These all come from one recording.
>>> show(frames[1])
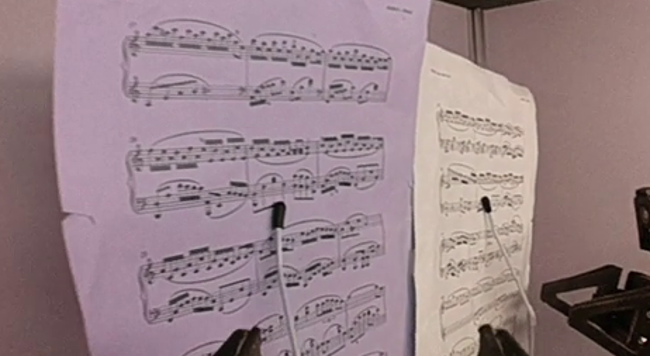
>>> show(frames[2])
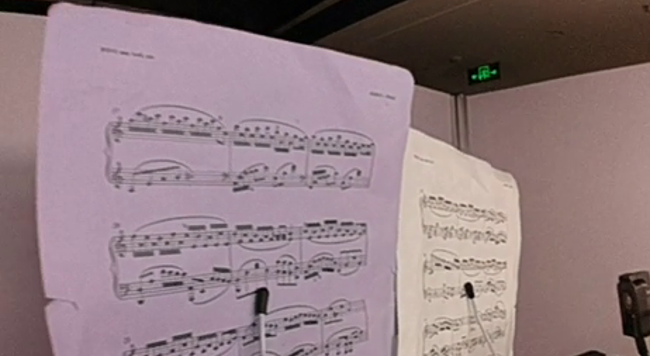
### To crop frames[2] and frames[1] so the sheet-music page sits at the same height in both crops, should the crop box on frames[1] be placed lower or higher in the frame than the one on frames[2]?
higher

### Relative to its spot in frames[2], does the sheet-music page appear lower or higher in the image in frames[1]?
higher

